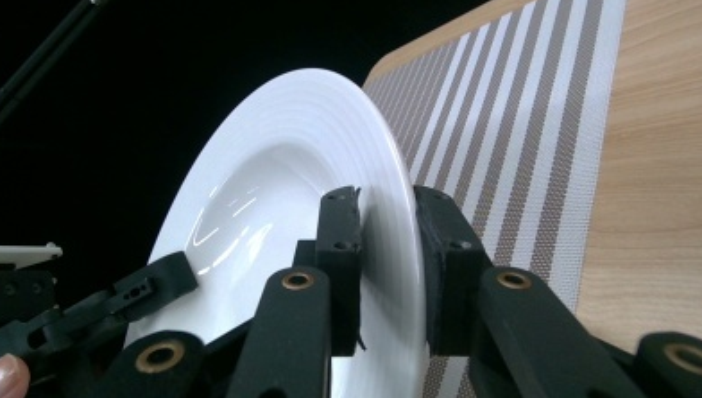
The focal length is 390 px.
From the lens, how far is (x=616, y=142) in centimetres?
20.6

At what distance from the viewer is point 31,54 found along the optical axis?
81.5 cm

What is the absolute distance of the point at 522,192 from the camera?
9.18 inches

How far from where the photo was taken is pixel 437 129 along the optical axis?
1.099ft

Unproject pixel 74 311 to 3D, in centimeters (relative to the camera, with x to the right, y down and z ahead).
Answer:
(-13.9, 5.6, 19.4)

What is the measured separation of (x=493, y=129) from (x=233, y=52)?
3.080 feet

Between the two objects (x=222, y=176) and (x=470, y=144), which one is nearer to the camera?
(x=222, y=176)

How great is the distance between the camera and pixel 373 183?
3.94 inches

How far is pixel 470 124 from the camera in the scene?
30.6cm

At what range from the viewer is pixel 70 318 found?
0.624ft

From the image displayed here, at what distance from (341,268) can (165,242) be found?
18.9 cm

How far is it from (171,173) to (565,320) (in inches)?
42.89

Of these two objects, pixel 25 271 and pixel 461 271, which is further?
pixel 25 271

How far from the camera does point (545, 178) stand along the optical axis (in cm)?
22.7

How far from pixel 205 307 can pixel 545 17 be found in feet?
1.067

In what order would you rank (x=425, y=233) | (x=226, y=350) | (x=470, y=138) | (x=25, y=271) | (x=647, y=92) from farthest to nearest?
(x=470, y=138) → (x=25, y=271) → (x=647, y=92) → (x=425, y=233) → (x=226, y=350)

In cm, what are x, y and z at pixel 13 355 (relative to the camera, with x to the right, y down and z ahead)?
(-15.6, 7.2, 17.9)

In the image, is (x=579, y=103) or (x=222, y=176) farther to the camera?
(x=579, y=103)

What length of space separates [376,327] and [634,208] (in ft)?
0.522

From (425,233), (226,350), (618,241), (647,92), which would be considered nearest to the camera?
(226,350)

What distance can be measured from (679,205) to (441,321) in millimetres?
157

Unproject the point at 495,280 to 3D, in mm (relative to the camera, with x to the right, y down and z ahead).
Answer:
(26, 15, 69)

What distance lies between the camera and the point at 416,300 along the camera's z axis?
0.080 m
